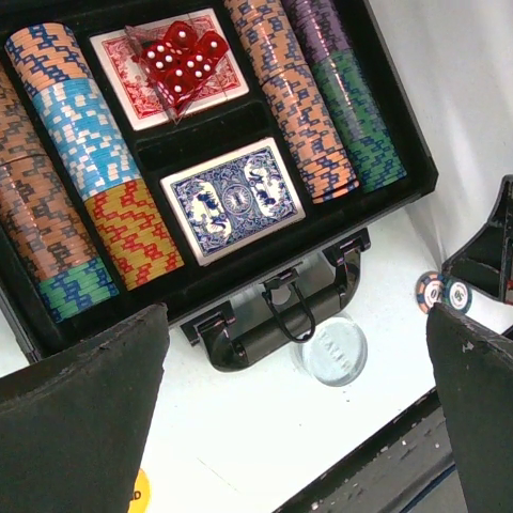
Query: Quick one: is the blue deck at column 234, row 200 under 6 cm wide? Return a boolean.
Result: False
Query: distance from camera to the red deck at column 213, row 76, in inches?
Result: 13.0
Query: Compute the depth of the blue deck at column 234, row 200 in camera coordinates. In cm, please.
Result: 32.9
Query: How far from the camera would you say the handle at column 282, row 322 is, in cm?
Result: 34.4
